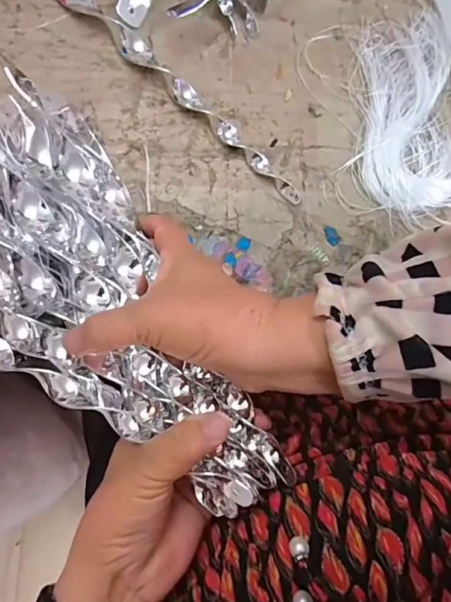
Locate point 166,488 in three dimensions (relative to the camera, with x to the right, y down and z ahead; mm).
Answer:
(-31, 98, 230)

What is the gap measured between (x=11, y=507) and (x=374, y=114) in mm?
753

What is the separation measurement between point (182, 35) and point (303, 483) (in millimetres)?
363

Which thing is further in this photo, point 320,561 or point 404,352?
point 320,561

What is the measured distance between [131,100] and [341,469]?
1.029 ft

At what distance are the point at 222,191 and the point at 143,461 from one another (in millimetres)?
210

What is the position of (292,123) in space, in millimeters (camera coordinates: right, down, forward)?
(56, -150, 360)

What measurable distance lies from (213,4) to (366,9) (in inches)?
5.52

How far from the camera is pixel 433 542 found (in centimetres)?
20.8

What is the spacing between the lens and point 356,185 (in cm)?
35.3

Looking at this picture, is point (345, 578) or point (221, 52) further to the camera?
point (221, 52)

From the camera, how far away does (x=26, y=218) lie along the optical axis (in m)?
0.26

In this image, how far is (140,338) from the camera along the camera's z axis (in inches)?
8.94

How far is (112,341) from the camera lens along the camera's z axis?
0.23 metres

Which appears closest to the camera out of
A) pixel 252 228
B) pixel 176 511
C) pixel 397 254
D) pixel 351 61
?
pixel 397 254

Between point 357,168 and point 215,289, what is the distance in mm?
199

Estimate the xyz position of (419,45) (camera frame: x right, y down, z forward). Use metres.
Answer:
(0.170, -0.224, 0.377)

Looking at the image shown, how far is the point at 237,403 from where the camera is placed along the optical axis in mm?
257

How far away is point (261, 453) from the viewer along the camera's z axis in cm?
25.2

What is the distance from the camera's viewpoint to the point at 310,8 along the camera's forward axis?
1.259 feet

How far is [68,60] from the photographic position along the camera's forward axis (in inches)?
13.92

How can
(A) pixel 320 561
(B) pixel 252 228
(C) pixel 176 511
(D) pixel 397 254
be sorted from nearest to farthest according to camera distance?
(A) pixel 320 561 → (D) pixel 397 254 → (C) pixel 176 511 → (B) pixel 252 228

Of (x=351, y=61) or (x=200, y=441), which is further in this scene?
(x=351, y=61)
